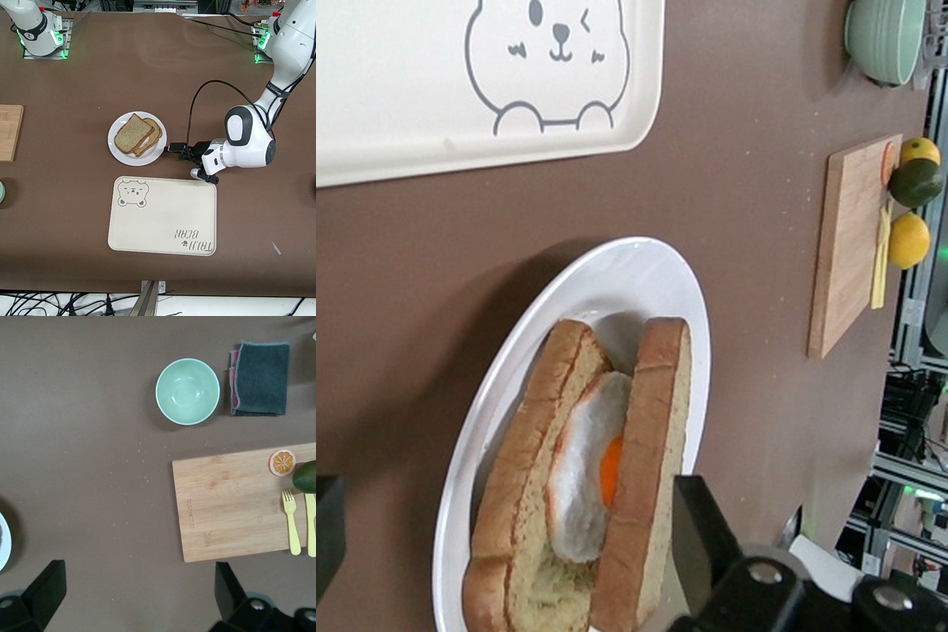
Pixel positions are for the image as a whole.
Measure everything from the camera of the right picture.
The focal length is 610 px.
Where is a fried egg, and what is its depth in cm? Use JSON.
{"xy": [591, 463], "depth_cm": 27.9}
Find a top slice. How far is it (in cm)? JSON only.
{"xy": [663, 430], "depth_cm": 25.8}
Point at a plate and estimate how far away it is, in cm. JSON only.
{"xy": [591, 278], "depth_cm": 27.4}
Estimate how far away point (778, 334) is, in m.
0.605
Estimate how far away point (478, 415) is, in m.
0.215
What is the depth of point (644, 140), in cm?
34.1
